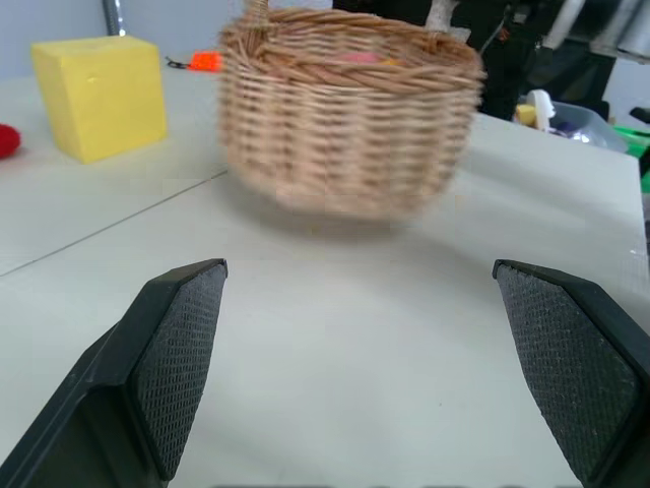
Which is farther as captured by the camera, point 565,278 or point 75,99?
point 75,99

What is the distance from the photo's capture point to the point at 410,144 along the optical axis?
0.259 meters

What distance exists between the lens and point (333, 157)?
26.8cm

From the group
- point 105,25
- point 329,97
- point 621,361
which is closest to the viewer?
point 621,361

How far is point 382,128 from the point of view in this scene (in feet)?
0.814

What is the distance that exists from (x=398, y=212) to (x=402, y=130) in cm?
6.1

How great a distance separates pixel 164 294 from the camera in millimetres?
73

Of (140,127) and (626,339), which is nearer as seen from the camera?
(626,339)

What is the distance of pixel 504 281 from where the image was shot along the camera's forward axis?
0.101 meters

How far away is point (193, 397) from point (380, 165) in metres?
0.211

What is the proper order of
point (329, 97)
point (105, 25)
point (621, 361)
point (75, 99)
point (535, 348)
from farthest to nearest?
point (105, 25), point (75, 99), point (329, 97), point (535, 348), point (621, 361)

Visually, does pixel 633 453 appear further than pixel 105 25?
No

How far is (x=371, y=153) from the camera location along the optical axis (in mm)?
257

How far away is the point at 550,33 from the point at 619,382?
0.300 metres

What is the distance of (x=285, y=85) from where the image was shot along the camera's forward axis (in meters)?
0.244

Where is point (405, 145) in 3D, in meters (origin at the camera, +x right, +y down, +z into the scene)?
(0.052, -0.064, 0.258)

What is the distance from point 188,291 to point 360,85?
0.633 ft

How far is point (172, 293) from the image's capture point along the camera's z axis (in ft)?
0.238

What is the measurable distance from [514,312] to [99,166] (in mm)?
406

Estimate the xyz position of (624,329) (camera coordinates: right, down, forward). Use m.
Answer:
(0.048, 0.014, 0.064)

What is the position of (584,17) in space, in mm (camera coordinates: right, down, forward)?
(172, -150, 263)

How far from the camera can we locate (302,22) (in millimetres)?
362

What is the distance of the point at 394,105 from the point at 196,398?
0.208m
